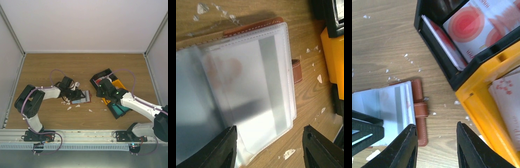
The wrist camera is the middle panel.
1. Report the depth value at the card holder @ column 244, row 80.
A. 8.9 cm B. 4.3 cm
A
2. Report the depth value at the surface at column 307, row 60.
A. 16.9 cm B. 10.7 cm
A
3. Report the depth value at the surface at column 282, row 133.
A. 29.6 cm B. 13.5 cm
B
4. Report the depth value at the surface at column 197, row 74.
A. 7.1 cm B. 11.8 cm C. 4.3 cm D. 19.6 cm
A
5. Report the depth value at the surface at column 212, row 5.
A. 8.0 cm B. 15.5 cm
A
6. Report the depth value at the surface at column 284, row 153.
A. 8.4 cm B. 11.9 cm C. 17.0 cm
C
